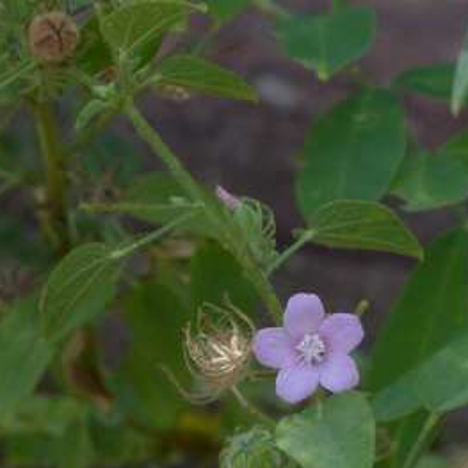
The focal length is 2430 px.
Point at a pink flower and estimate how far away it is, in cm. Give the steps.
Location: (310, 349)
Endpoints: (260, 363), (362, 333)
Apparent size = √((362 − 260)² + (363 − 333)²) = 106 px
True size ≈ 1.6 cm
Depth = focal length × true size ÷ apparent size = 2430 × 1.6 ÷ 106 = 36.7 cm
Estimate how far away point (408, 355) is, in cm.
42.9
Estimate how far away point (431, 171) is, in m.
0.438
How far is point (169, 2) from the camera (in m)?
0.352
